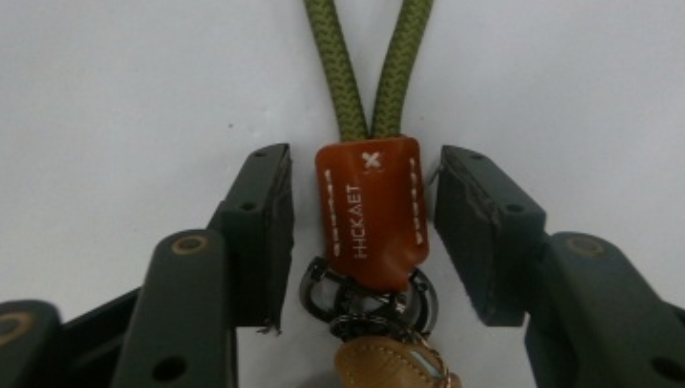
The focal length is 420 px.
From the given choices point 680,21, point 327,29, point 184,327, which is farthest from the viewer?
point 680,21

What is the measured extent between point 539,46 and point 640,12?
2.8cm

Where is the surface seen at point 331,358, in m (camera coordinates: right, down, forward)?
(-0.003, 0.047, 0.120)

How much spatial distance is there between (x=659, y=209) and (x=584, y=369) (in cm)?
8.9

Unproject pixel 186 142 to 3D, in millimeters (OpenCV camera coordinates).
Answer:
(-41, -13, 107)

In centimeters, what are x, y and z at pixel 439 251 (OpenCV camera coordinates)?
(2.6, 1.5, 11.0)

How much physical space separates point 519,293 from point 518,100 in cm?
5.7

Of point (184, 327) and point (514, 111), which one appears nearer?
point (184, 327)

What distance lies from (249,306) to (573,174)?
0.094 meters

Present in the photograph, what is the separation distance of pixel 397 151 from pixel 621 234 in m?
0.077

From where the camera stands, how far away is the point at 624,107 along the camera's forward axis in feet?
0.367

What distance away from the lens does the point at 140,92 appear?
0.341ft

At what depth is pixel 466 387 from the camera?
125 mm

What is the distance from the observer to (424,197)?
0.103 m

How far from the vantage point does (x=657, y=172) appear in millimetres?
116

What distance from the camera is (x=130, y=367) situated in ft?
0.162

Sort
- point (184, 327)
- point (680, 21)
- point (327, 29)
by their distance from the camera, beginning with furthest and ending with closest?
point (680, 21) → point (327, 29) → point (184, 327)

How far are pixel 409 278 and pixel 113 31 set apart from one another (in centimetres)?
9.4

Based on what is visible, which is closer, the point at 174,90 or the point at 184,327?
the point at 184,327

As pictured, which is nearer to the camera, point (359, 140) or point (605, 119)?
point (359, 140)

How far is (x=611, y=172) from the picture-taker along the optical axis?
11.5 centimetres

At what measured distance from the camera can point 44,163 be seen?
0.106 m

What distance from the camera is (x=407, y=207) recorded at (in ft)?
0.300
